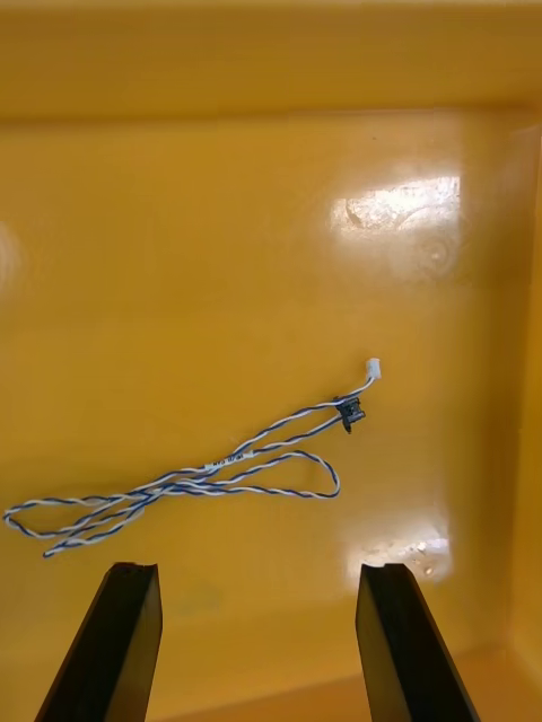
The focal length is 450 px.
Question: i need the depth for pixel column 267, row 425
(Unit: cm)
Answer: Pixel column 267, row 425 sits about 18.9 cm away.

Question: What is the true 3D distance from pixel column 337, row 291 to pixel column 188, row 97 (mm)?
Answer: Around 89 mm, point to point.

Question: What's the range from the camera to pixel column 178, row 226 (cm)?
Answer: Roughly 16.5 cm from the viewpoint.

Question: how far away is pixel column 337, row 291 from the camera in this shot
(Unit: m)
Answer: 0.182 m, roughly.

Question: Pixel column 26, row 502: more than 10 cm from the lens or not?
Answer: yes

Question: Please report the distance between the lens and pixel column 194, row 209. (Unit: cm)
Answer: Around 16.5 cm.

